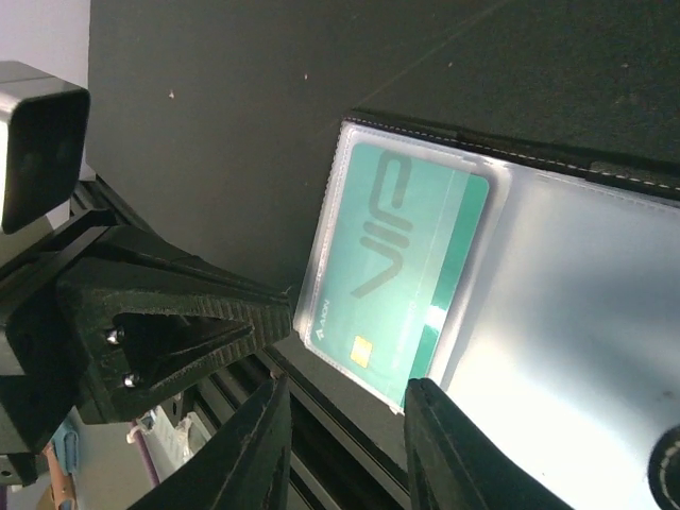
[request] if the hand moves 9.2 cm straight ahead, does it still fall short of the teal credit card at pixel (409,213)
Yes or no?
[reply] no
[request] how much do we translate the arm in the plane perpendicular to the gripper's axis to target the teal credit card at pixel (409,213)
[centimetres]
[reply] 2.1 cm to the right, 2.4 cm up
